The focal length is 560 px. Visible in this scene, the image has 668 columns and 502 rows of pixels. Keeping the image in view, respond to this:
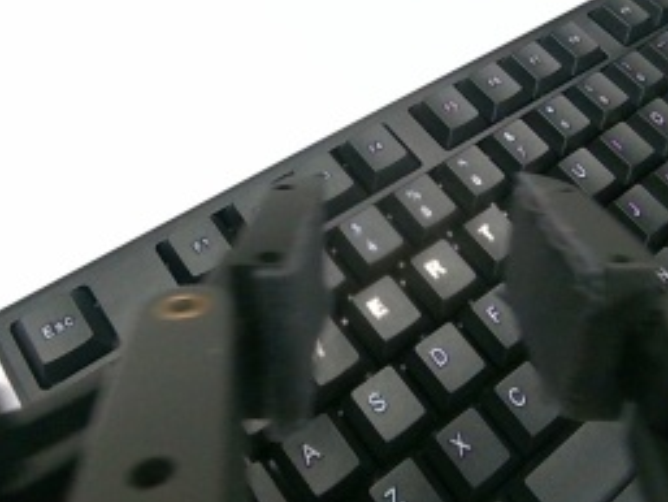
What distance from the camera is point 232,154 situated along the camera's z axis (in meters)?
0.19

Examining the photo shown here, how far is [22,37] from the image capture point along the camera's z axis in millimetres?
217

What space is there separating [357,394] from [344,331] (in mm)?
16

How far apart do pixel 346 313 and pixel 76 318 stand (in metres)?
0.06

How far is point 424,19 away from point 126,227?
0.14 meters

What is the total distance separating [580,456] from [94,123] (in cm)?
18.0

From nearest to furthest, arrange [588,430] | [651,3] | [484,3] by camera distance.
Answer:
[588,430], [651,3], [484,3]

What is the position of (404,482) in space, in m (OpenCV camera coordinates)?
(0.016, 0.051, 0.121)

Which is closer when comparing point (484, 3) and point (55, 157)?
point (55, 157)

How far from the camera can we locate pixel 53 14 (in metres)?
0.23

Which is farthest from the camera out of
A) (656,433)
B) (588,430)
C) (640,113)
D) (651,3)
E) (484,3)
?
(484,3)

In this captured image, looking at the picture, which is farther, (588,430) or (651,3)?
(651,3)

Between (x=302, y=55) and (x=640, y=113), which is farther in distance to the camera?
(x=302, y=55)

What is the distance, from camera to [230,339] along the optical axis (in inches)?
2.97

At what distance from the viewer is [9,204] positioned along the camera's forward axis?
179 millimetres

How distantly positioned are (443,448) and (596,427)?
3.9 cm

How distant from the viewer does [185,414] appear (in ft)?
0.20

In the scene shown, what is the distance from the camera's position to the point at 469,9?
0.776 feet

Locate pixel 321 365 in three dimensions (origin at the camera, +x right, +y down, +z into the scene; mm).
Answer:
(-3, 27, 133)

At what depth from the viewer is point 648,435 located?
73 mm

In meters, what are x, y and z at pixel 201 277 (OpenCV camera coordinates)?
(-0.033, 0.007, 0.143)

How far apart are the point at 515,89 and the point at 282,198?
0.11 meters

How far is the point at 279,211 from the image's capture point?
99 millimetres
